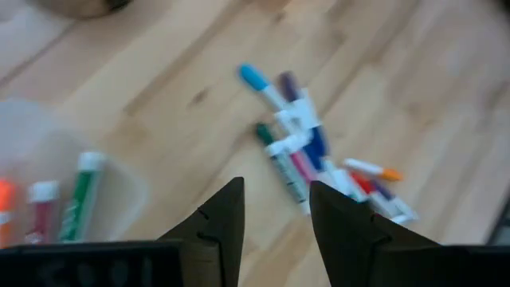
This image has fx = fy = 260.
> closest to fingertips? the green marker at [91, 162] / the orange marker at [5, 186]
The green marker.
